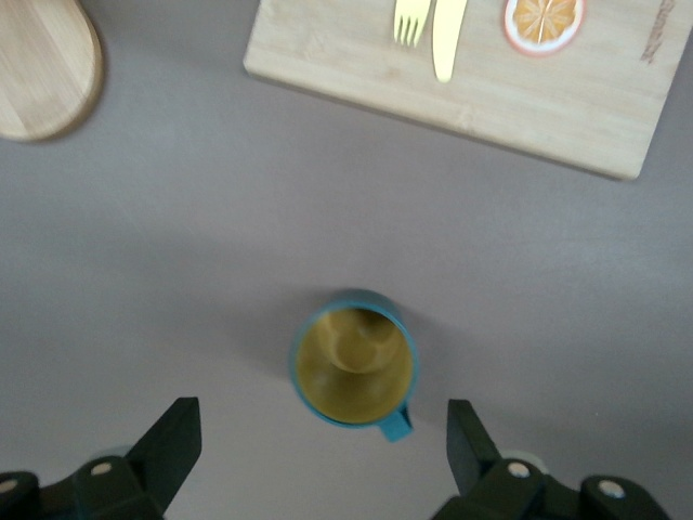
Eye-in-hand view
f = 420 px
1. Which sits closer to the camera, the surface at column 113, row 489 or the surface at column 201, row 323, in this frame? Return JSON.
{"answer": "surface at column 113, row 489"}
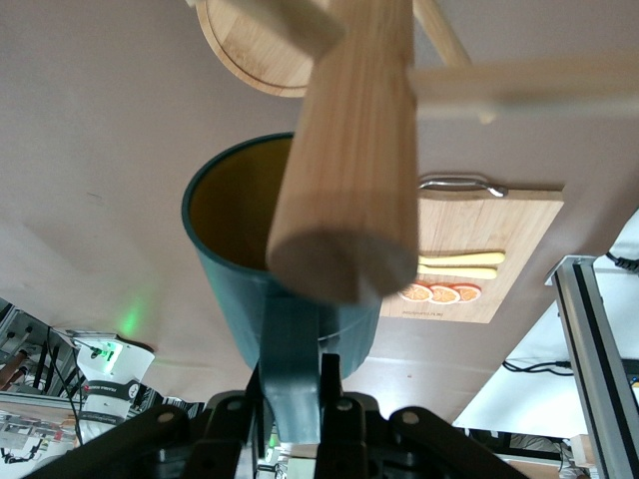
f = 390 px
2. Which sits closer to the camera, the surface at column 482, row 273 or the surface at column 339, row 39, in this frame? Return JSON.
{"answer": "surface at column 339, row 39"}
